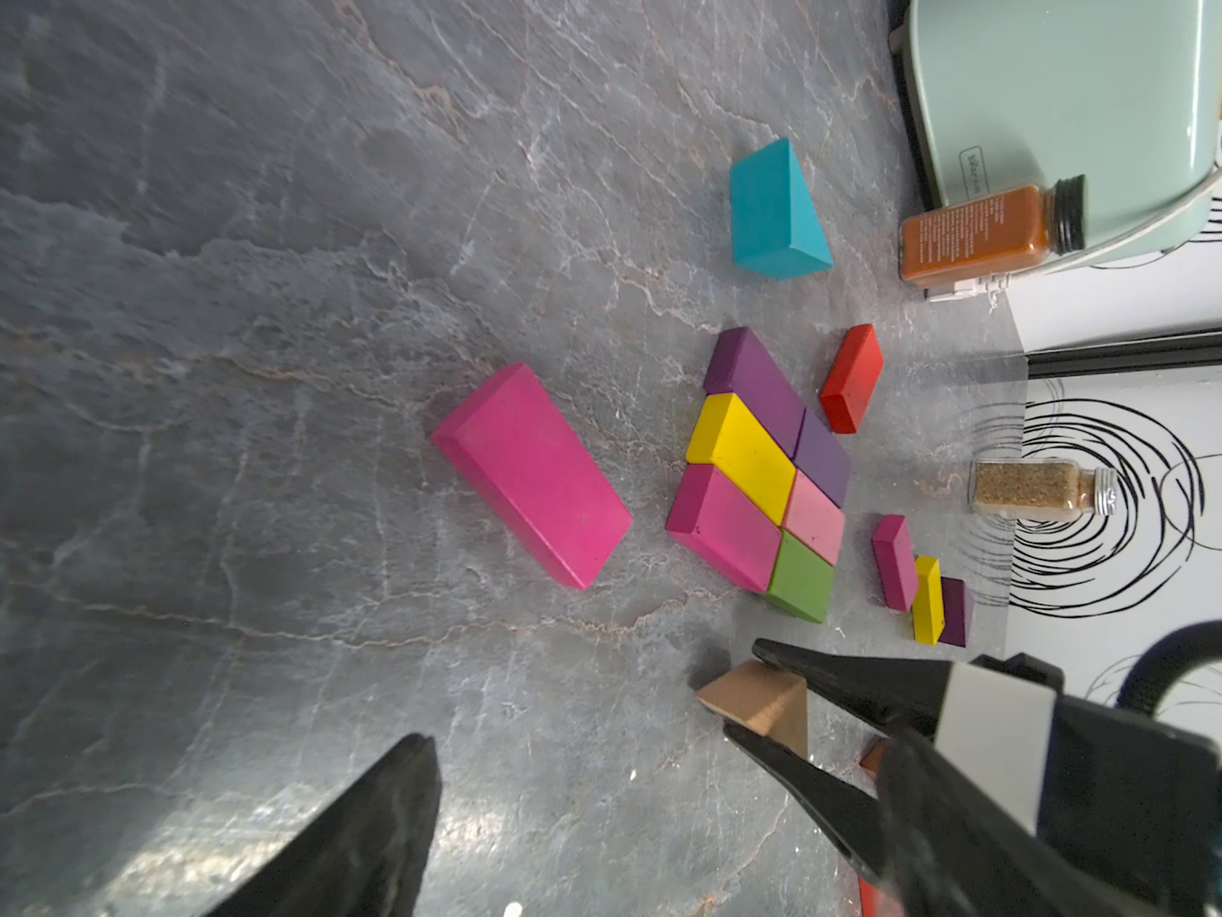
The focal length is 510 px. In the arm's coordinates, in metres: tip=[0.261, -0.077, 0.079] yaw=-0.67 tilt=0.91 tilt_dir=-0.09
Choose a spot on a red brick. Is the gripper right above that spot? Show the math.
Red brick: pixel (852, 377)
Going straight down, the gripper lands at: (466, 652)
Error right in the picture ≈ 0.226 m
Error up in the picture ≈ 0.092 m
Picture right, in the arm's axes = (cos(yaw), sin(yaw)) = (cos(-0.67), sin(-0.67)) = (0.784, -0.621)
Picture up, in the arm's axes = (-sin(yaw), cos(yaw)) = (0.621, 0.784)
Move = error right * picture right + error up * picture up = 0.226 * (0.784, -0.621) + 0.092 * (0.621, 0.784) = (0.234, -0.068) m
Goal = tip + move = (0.261, -0.077) + (0.234, -0.068) = (0.495, -0.145) m
Distance to move = sqrt(0.234^2 + (-0.068)^2) = 0.244 m
Lined up (within 0.02 m)? 0.244 >= 0.02, so no
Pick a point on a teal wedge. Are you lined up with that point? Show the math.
Teal wedge: pixel (777, 214)
Going straight down, the gripper lands at: (466, 652)
Error right in the picture ≈ 0.126 m
Error up in the picture ≈ 0.146 m
Picture right, in the arm's axes = (cos(yaw), sin(yaw)) = (cos(-0.67), sin(-0.67)) = (0.784, -0.621)
Picture up, in the arm's axes = (-sin(yaw), cos(yaw)) = (0.621, 0.784)
Move = error right * picture right + error up * picture up = 0.126 * (0.784, -0.621) + 0.146 * (0.621, 0.784) = (0.189, 0.036) m
Goal = tip + move = (0.261, -0.077) + (0.189, 0.036) = (0.450, -0.041) m
Distance to move = sqrt(0.189^2 + 0.036^2) = 0.192 m
Lined up (within 0.02 m)? 0.192 >= 0.02, so no
